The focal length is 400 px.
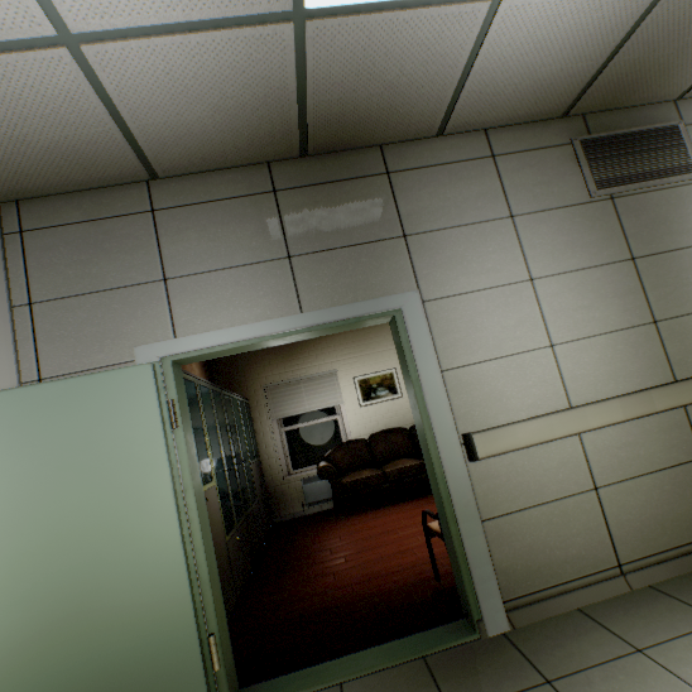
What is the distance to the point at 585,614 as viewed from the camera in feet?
7.66

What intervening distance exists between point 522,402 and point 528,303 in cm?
69

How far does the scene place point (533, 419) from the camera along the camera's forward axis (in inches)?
103

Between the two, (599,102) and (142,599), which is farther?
(599,102)

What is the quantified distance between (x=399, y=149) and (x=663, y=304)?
2.22 m

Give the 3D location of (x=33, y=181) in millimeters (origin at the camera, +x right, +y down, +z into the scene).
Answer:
(-1901, -996, 2529)

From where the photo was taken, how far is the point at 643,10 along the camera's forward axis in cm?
234

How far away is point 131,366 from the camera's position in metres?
2.42

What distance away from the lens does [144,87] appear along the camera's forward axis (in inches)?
82.7

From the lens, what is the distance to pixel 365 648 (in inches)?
99.6

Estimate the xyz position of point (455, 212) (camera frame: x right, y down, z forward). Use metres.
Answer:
(0.78, -0.95, 2.92)

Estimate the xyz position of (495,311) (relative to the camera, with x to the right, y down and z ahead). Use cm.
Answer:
(104, -23, 279)

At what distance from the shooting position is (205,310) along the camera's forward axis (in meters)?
2.63

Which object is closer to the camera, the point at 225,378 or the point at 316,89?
the point at 316,89

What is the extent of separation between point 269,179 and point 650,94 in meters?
2.94

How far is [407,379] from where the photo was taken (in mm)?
2743

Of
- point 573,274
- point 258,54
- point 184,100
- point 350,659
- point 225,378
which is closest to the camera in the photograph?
point 258,54

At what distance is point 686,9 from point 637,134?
0.86 metres

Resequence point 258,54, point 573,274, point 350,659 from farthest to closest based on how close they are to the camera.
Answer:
point 573,274 → point 350,659 → point 258,54

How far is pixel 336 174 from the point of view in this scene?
2.90 metres

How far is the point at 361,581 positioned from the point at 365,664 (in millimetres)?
1320

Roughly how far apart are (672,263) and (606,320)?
2.37 ft
